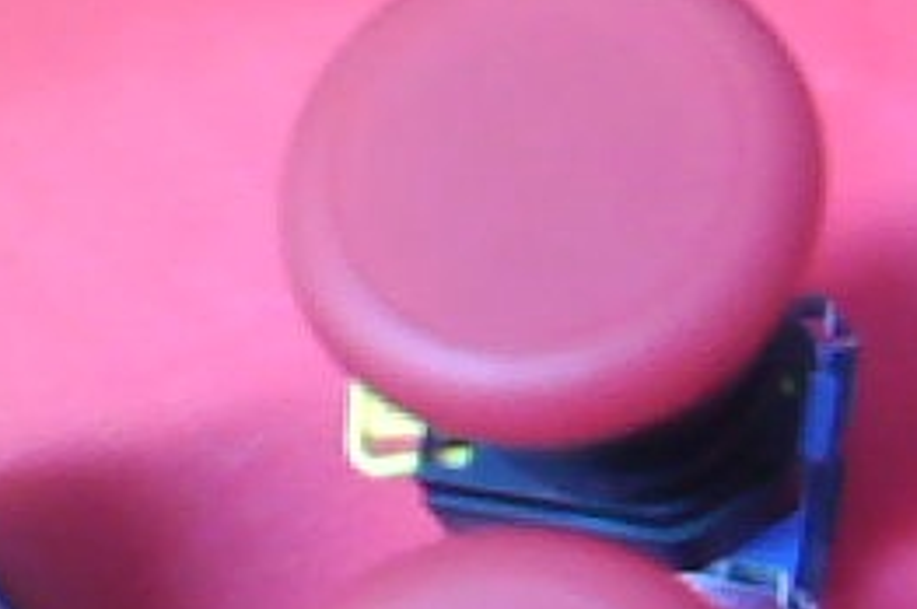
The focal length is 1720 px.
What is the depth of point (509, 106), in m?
0.12
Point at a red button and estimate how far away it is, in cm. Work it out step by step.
Pixel: (551, 180)
Edges: (285, 192), (820, 192)
Size in the image = 820 - 285 = 535 px
True size ≈ 3.7 cm
Depth = focal length * true size / size in the image = 1720 * 3.7 / 535 = 11.9 cm
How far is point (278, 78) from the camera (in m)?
0.22
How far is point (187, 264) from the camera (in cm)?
21.0
